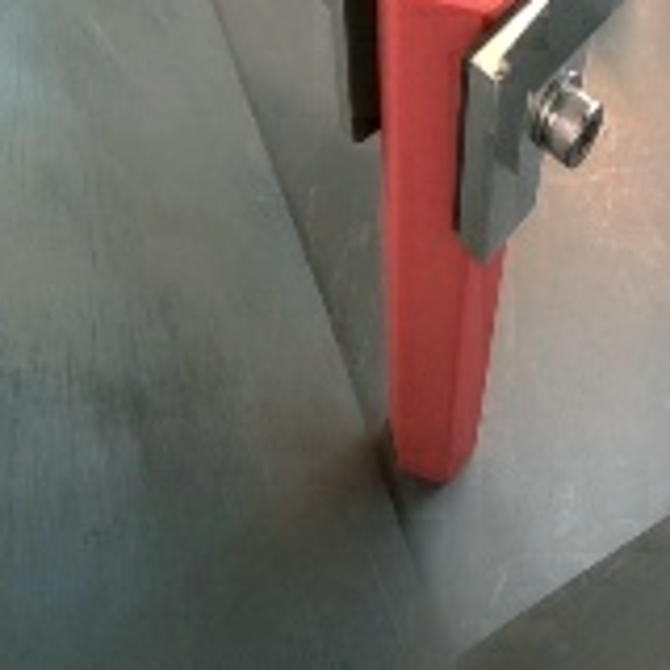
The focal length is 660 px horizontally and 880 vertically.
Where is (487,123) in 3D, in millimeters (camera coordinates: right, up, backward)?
(27, 28, -111)

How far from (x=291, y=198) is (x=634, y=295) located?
0.492 feet

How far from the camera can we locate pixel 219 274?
226 millimetres

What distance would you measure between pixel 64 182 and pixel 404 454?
0.125 meters

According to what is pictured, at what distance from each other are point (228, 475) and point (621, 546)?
12.7 centimetres

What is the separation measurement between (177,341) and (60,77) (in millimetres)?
89

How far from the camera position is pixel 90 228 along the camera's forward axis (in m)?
0.201

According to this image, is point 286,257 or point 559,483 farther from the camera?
point 286,257

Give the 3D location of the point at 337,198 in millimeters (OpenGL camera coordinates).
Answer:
(1, 46, -291)

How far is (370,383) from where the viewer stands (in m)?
0.251

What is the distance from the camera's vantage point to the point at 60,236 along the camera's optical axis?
193mm

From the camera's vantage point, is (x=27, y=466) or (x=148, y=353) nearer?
(x=27, y=466)

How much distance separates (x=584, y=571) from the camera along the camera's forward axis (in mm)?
213

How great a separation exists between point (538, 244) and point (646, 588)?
0.118m

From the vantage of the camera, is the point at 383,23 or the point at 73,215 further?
the point at 73,215

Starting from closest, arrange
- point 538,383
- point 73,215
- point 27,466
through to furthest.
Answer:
point 27,466
point 73,215
point 538,383

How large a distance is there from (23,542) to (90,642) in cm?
2.1

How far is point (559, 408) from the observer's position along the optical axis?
0.237 meters

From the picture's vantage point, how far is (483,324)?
0.180 meters

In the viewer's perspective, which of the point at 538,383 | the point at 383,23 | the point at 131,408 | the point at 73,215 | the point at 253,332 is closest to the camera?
the point at 383,23

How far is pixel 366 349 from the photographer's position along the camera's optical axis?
258 mm

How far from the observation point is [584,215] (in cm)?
27.2

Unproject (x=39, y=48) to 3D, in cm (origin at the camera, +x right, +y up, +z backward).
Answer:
(-10.1, 7.5, -23.1)
